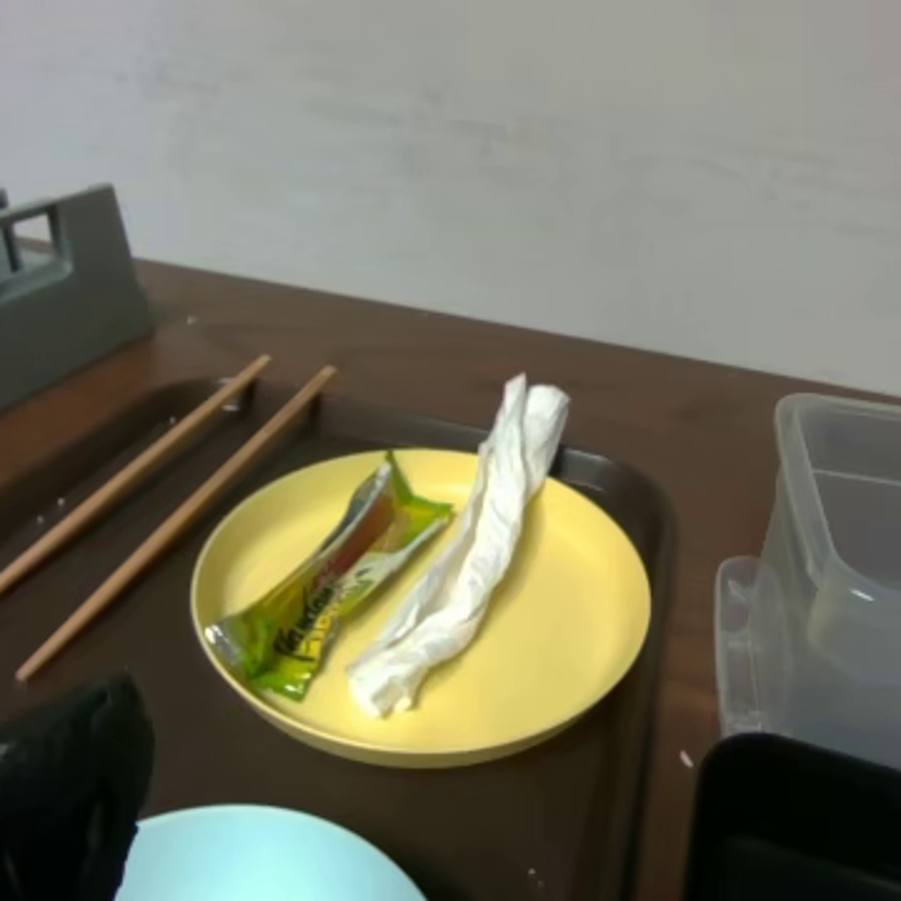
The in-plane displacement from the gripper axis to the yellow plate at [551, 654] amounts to 0.3 cm right and 14.0 cm down.
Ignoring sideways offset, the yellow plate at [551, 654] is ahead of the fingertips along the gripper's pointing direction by 19.0 cm.
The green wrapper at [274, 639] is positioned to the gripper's left.
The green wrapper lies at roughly 30.1 cm from the camera.
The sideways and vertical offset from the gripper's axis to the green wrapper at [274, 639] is 10.0 cm left and 11.9 cm down.
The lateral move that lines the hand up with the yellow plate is 0.3 cm right.
